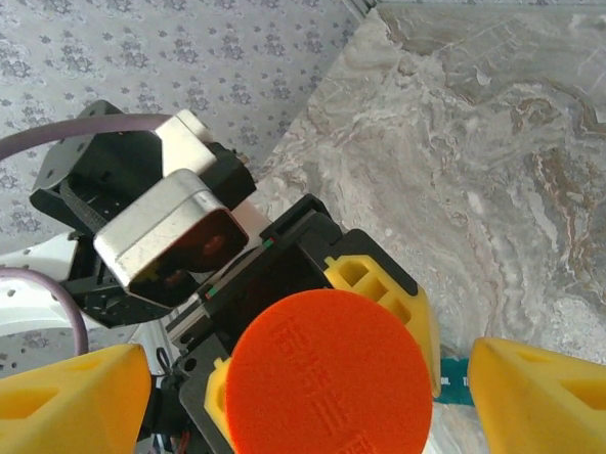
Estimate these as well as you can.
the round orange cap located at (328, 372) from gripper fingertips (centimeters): 0.5
